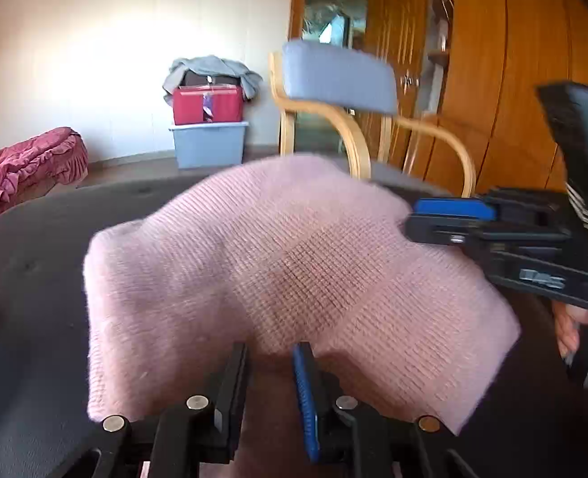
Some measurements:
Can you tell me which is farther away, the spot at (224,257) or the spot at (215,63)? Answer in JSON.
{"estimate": "spot at (215,63)"}
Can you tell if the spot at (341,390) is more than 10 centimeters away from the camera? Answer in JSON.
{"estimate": false}
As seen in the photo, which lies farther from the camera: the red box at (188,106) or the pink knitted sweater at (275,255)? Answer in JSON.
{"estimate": "red box"}
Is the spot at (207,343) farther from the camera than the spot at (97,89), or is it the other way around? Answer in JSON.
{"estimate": "spot at (97,89)"}
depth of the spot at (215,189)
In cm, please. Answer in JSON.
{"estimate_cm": 18.0}
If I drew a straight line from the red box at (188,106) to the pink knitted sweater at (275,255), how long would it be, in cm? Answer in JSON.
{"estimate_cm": 202.7}
